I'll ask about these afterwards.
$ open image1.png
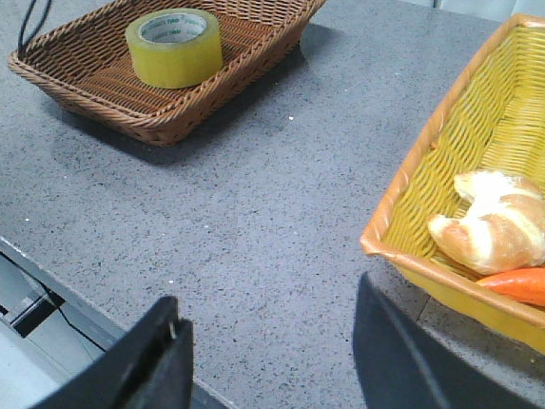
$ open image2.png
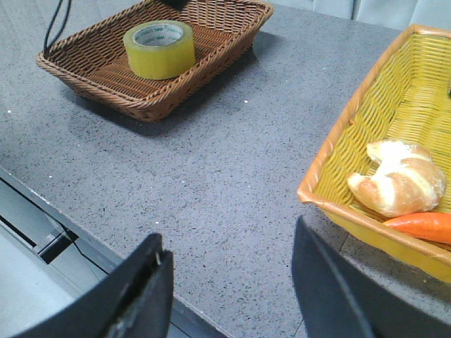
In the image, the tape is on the left.
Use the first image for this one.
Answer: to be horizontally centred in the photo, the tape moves right.
